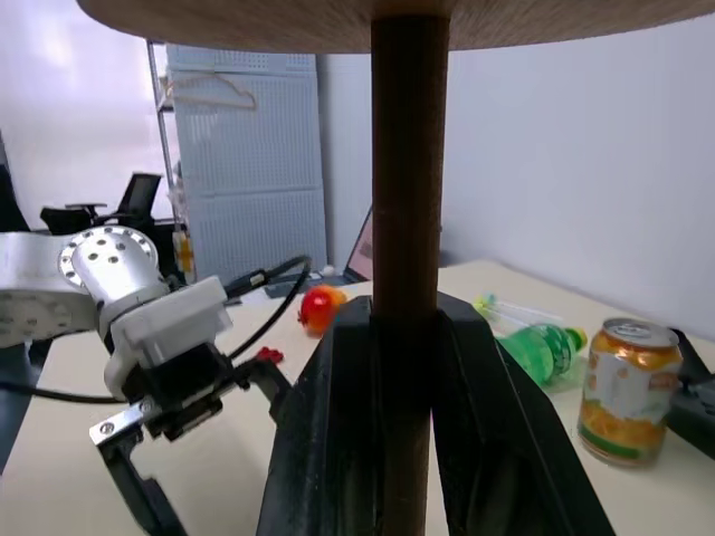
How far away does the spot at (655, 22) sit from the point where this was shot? 8 cm
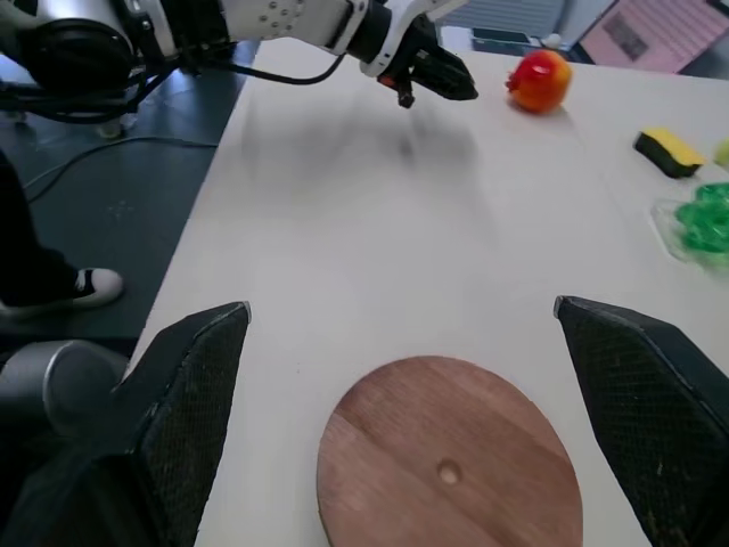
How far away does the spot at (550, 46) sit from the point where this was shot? 104 cm
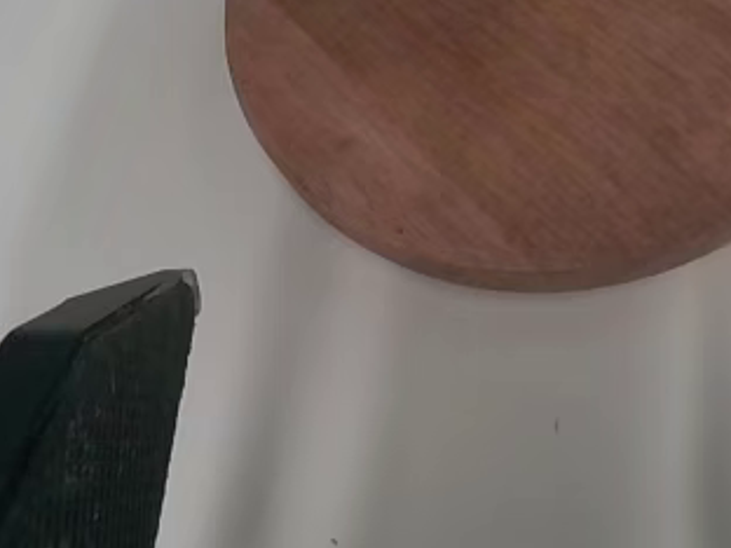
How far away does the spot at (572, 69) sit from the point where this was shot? 18 cm
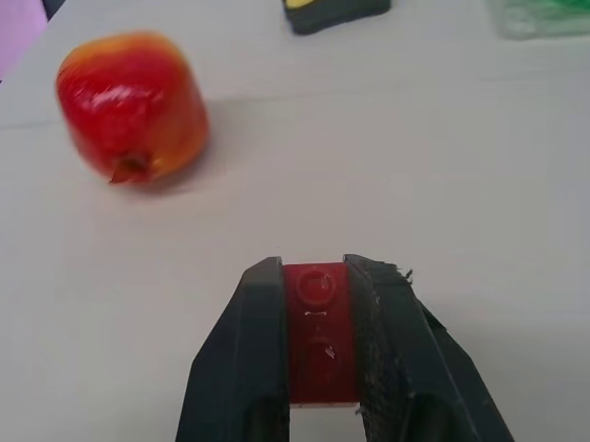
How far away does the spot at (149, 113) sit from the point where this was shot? 18 cm
